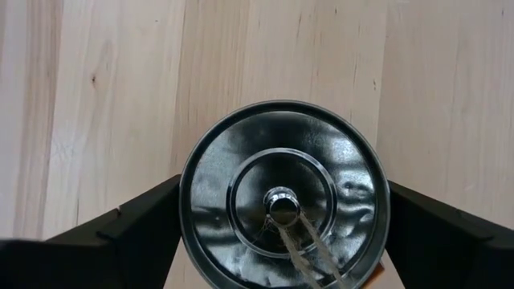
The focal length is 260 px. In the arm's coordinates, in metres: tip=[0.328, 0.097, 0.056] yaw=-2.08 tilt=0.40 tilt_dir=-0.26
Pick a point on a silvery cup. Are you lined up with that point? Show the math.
Silvery cup: at (283, 197)
Where the gripper would land: (279, 187)
Error right in the image ≈ 0.001 m
Error up in the image ≈ 0.000 m
Image right, in the arm's axes = (cos(yaw), sin(yaw)) = (cos(-2.08), sin(-2.08)) = (-0.487, -0.873)
Image up, in the arm's axes = (-sin(yaw), cos(yaw)) = (0.873, -0.487)
Move = error right × image right + error up × image up = 0.001 × (-0.487, -0.873) + 0.000 × (0.873, -0.487) = (0.000, -0.001) m
Target = tip + move = (0.328, 0.097) + (0.000, -0.001) = (0.328, 0.096) m
Distance to move = √(0.000² + (-0.001)²) = 0.001 m
Lined up (within 0.02 m)? 0.001 < 0.02, so yes
